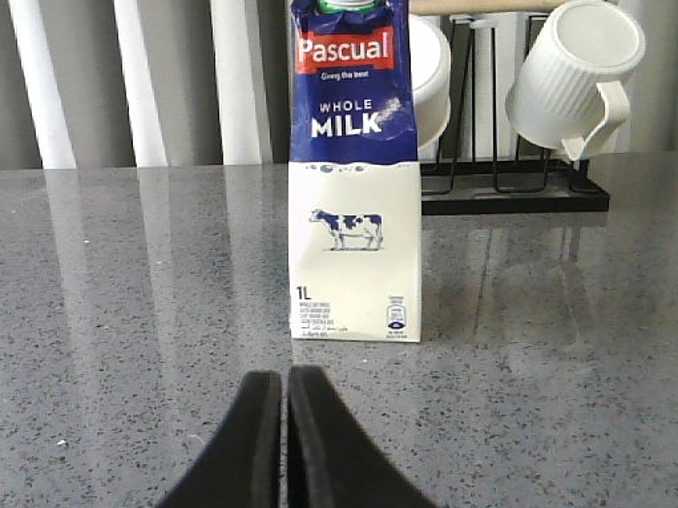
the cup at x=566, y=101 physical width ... 86mm
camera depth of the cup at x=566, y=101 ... 514mm
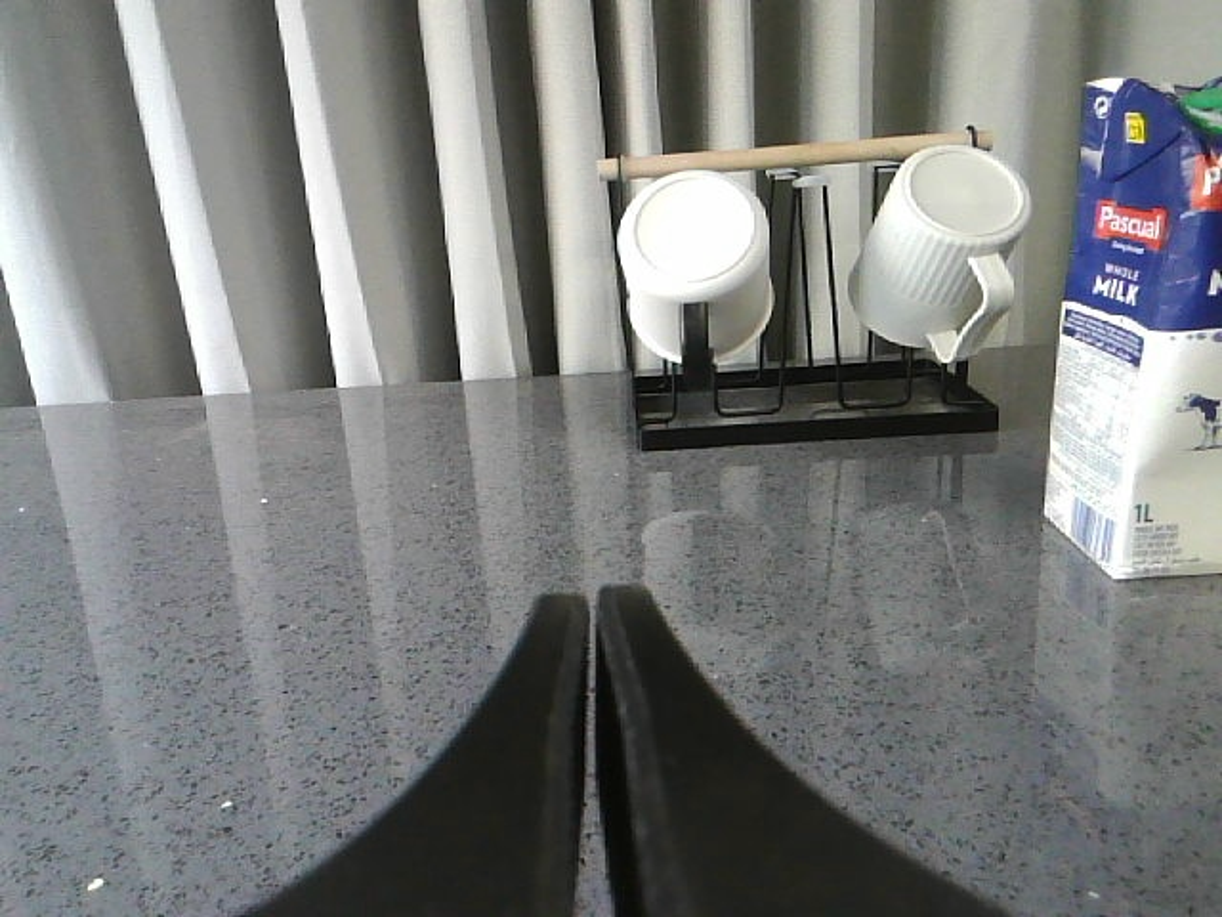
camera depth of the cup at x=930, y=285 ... 537mm
